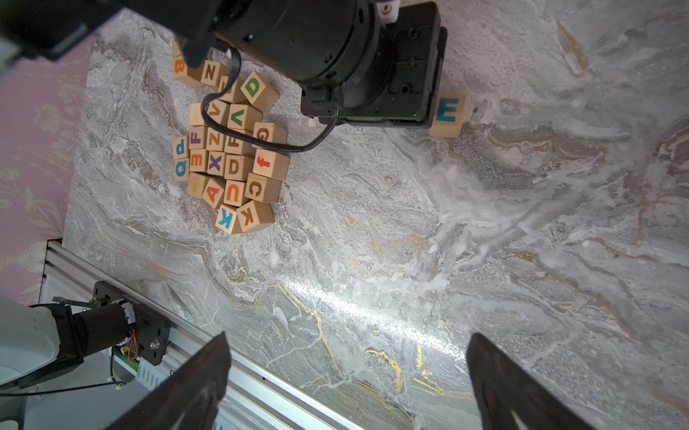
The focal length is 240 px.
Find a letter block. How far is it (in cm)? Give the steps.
Location: (262, 94)
Edge pixels: (251, 103), (268, 82)
Size in the image = sqrt((268 - 251)^2 + (103 - 82)^2) = 27 px
Physical size ≈ 3.2 cm
Distance from the camera = focal length * physical size / size in the image = 240 * 3.2 / 27 = 28.4 cm
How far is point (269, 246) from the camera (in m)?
0.33
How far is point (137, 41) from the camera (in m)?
0.44
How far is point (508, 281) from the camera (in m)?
0.23
